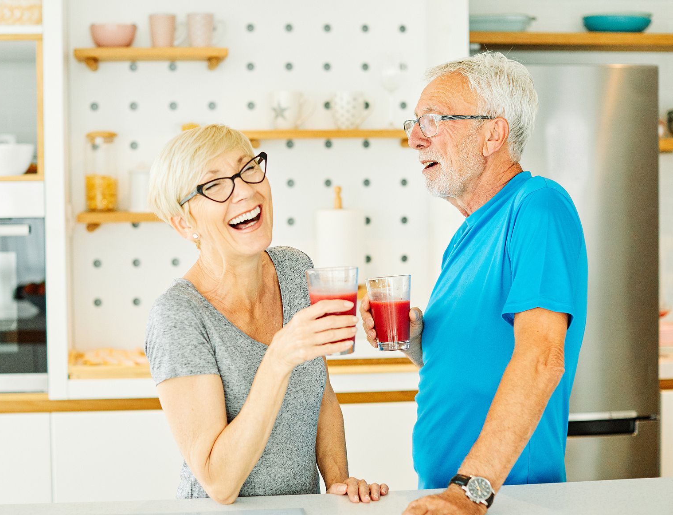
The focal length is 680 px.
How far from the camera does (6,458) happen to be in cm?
257

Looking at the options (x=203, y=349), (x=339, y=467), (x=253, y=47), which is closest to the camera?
(x=203, y=349)

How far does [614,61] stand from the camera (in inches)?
131

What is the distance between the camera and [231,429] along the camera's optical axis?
1.12m

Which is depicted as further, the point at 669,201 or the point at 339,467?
the point at 669,201

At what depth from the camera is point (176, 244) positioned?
3053 millimetres

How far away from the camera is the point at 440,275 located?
1540 millimetres

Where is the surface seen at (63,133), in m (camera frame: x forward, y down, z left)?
(2.64, -0.48, 1.07)

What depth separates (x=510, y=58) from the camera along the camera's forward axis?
125 inches

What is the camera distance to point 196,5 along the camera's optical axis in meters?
3.00

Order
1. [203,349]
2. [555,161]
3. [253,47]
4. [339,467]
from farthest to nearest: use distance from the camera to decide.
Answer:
[253,47], [555,161], [339,467], [203,349]

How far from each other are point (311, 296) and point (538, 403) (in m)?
0.41

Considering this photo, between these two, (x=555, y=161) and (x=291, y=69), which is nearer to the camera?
(x=555, y=161)

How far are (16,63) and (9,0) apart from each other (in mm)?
245

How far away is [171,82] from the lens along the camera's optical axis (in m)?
3.01

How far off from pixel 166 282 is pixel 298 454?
74.7 inches

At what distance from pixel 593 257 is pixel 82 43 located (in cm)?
233

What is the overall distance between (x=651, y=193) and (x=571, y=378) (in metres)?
1.54

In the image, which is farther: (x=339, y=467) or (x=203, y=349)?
(x=339, y=467)

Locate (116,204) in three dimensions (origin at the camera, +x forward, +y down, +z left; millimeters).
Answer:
(3009, -236, 982)

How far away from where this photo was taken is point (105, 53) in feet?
9.18

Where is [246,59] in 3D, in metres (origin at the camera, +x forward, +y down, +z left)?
(3.04, -0.89, 0.41)

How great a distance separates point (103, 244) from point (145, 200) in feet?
1.16
